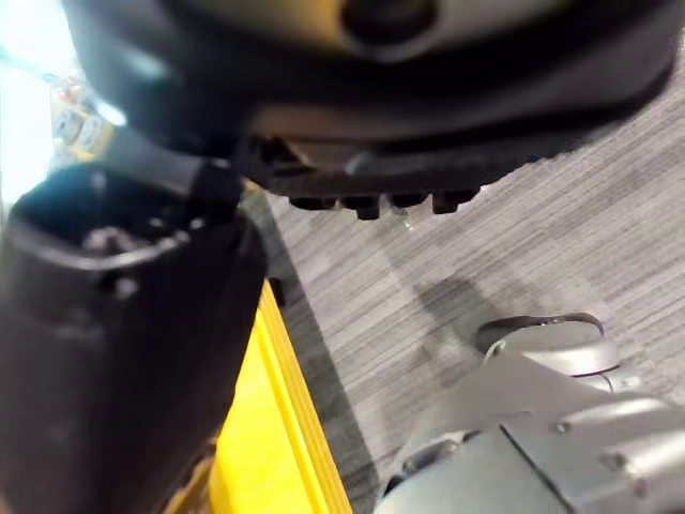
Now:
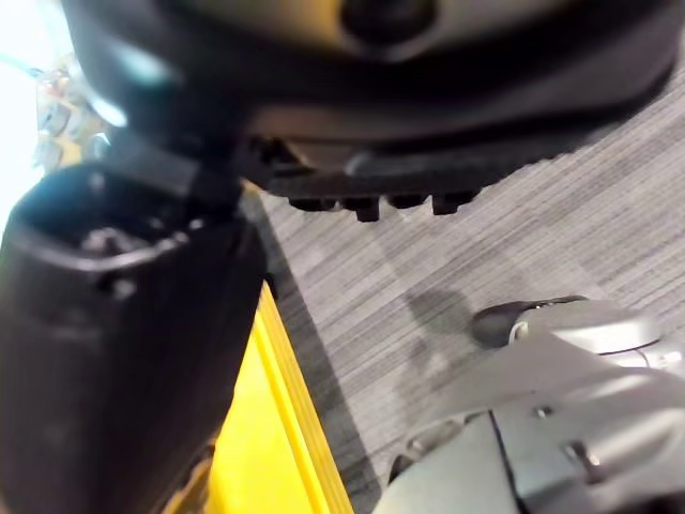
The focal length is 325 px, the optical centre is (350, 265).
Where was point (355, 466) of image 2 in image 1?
[360, 471]
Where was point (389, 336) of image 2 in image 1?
[393, 346]
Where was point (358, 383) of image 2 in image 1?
[363, 391]
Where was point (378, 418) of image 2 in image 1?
[382, 425]
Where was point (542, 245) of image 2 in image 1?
[548, 259]
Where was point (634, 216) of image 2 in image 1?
[643, 232]
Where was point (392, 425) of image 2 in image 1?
[396, 433]
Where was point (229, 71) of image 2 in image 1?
on the gripper
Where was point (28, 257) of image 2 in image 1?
on the gripper
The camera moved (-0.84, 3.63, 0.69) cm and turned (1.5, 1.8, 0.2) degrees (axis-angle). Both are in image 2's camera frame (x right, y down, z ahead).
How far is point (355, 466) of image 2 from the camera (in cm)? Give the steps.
Match in image 1: (360, 471)
Lens distortion: small
Without the rotation = (360, 471) rotated by (-1.5, -1.8, -0.2) degrees = (351, 483)
Disparity in y = 483 − 466 = 17 px
Pixels from centre = 483 − 265 = 218 px
Depth = (focal length × move down − pixels from centre × move ahead) / disparity = (325 × 3.63 − 218 × 0.69) / 17 = (1179.75 − 150.42) / 17 = 1029.33 / 17 = 60.5 cm
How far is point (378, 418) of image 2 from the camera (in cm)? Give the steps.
Match in image 1: (382, 425)
Lens distortion: small
Without the rotation = (382, 425) rotated by (-1.5, -1.8, -0.2) degrees = (373, 435)
Disparity in y = 435 − 418 = 17 px
Pixels from centre = 435 − 265 = 170 px
Depth = (focal length × move down − pixels from centre × move ahead) / disparity = (325 × 3.63 − 170 × 0.69) / 17 = (1179.75 − 117.3) / 17 = 1062.45 / 17 = 62.5 cm
